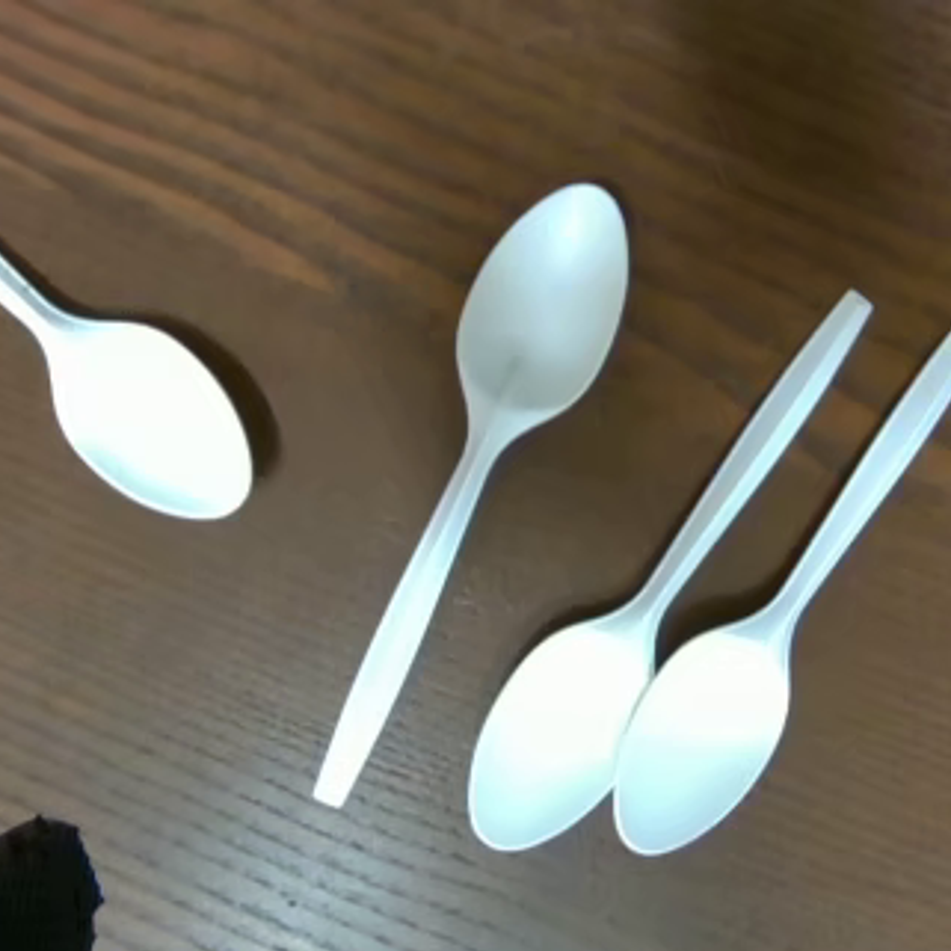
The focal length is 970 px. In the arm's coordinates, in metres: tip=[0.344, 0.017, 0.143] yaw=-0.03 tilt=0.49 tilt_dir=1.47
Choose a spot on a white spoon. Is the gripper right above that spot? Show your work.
White spoon: at (712, 712)
Going straight down, the gripper lands at: (501, 691)
Gap right in the image ≈ 0.052 m
Gap up in the image ≈ -0.005 m
Image right, in the arm's axes = (cos(yaw), sin(yaw)) = (cos(-0.03), sin(-0.03)) = (1.000, -0.030)
Image up, in the arm's axes = (-sin(yaw), cos(yaw)) = (0.030, 1.000)
Move = gap right * image right + gap up * image up = 0.052 * (1.000, -0.030) + (-0.005) * (0.030, 1.000) = (0.052, -0.007) m
Goal = tip + move = (0.344, 0.017) + (0.052, -0.007) = (0.396, 0.010) m
Length of the move = sqrt(0.052^2 + (-0.007)^2) = 0.052 m
Lined up (within 0.02 m)? 0.052 >= 0.02, so no
